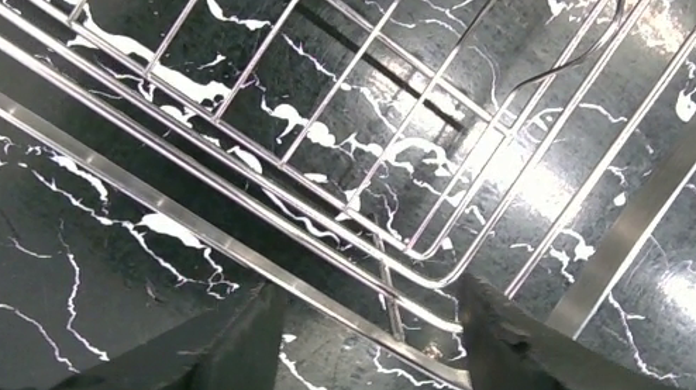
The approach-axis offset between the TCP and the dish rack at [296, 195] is 7.9 cm.
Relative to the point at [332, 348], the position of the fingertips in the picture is higher.
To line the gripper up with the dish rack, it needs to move 3.5 cm left.
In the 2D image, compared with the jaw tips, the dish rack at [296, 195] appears higher.
